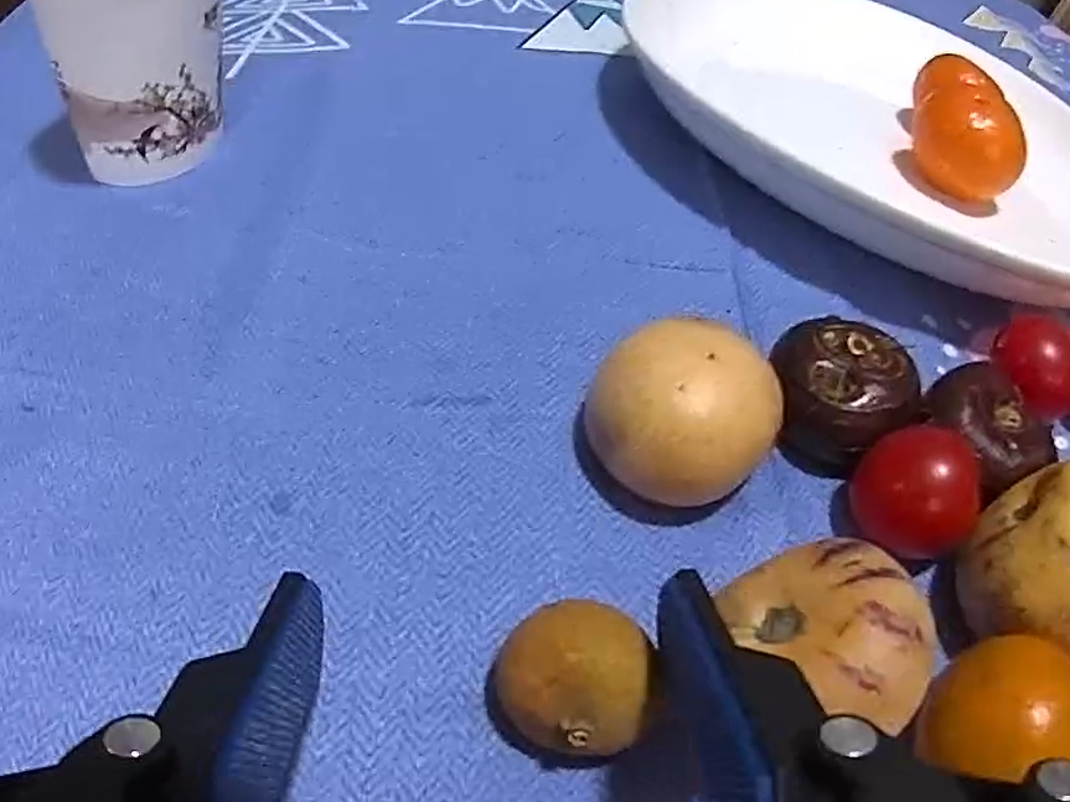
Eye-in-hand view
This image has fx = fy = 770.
**In the OpenGL convention, where the camera looks down the negative z axis, which object has a z value nearer to zero, the small lemon-like fruit near (577, 678) or the paper cup?
A: the paper cup B: the small lemon-like fruit**
B

**Would the test x < width / 2 evaluate to true for the paper cup?
A: yes B: no**
A

**If the screen darkens row by row starting at the bottom, which of the small lemon-like fruit near (577, 678) or the paper cup goes dark first?
A: the paper cup B: the small lemon-like fruit**
B

**If the round yellow fruit near (682, 412)'s image x-coordinate (increasing rightward) were mistakenly reported using the paper cup's, would the value be too small or too large?
A: too large B: too small**
B

**With depth measured from the camera, does `depth(the paper cup) > depth(the small lemon-like fruit near (577, 678))` hold?
A: yes B: no**
A

